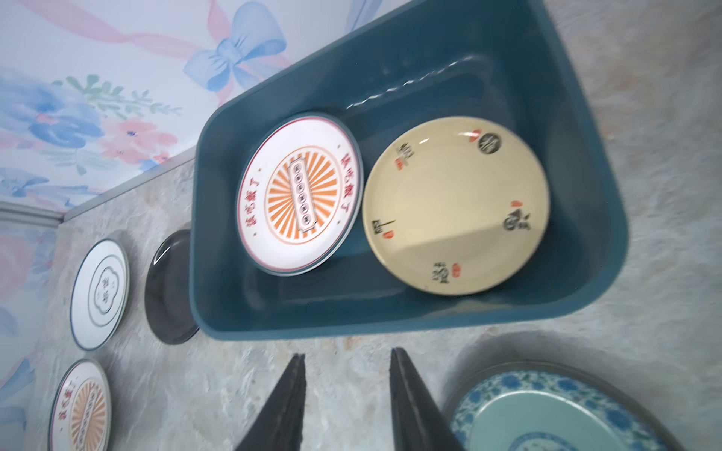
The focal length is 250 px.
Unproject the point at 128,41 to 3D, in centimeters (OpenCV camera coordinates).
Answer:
(-24.7, -19.6, 28.7)

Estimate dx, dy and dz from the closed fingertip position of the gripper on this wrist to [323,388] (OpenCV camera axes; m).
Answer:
(-0.024, 0.111, 0.174)

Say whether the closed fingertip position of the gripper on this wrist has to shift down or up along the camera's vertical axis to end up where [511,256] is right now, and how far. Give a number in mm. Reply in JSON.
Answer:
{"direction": "up", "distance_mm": 27}

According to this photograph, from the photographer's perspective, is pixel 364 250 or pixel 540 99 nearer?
pixel 540 99

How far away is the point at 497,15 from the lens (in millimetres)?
206

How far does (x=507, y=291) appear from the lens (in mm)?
200

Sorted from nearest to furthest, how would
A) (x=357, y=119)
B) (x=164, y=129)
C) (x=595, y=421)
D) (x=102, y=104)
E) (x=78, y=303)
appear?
1. (x=595, y=421)
2. (x=357, y=119)
3. (x=102, y=104)
4. (x=164, y=129)
5. (x=78, y=303)

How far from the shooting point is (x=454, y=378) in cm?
22.4

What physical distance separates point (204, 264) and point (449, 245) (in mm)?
263

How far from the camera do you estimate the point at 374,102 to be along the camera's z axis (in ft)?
0.953

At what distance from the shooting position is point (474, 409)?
212 mm

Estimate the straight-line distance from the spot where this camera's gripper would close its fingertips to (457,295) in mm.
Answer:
155

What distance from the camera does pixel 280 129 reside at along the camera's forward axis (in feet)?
1.059

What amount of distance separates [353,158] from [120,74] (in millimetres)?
320

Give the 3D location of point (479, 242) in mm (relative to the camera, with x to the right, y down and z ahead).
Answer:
(118, 14, 221)

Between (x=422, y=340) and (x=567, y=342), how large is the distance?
111 millimetres

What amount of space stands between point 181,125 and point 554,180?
0.495m

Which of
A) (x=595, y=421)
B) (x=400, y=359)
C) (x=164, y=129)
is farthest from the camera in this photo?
(x=164, y=129)

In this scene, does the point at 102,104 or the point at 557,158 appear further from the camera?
the point at 102,104

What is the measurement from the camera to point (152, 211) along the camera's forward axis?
0.454 metres

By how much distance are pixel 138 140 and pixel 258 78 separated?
9.86 inches

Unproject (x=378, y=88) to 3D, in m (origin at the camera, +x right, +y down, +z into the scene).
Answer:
(0.038, -0.143, 0.282)

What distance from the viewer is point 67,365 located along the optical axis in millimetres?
474

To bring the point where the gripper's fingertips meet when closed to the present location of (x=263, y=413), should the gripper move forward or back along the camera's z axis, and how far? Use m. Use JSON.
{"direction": "back", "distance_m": 0.029}

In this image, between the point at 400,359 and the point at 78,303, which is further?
the point at 78,303

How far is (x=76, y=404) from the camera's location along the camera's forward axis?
1.406 feet

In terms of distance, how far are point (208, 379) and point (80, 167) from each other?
45.6 centimetres
